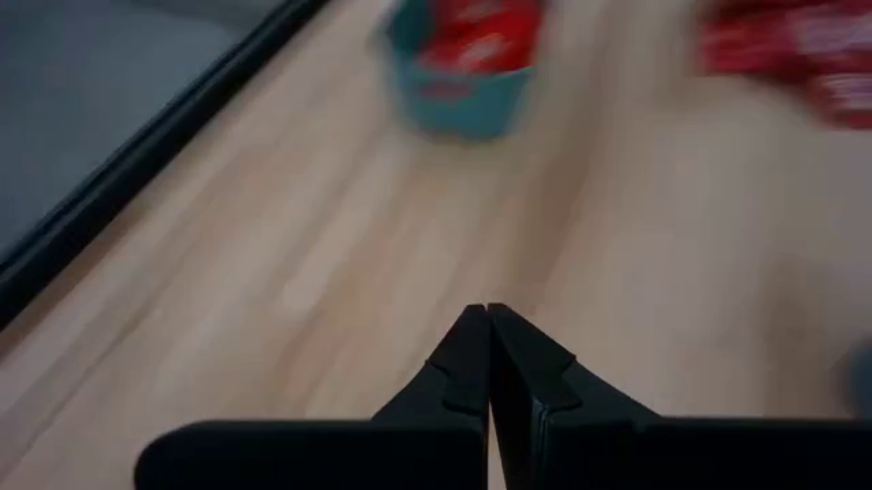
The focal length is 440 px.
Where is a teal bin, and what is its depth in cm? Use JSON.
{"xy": [455, 102], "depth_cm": 27.5}
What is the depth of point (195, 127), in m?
0.32
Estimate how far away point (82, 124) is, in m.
1.46
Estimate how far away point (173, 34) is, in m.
1.74
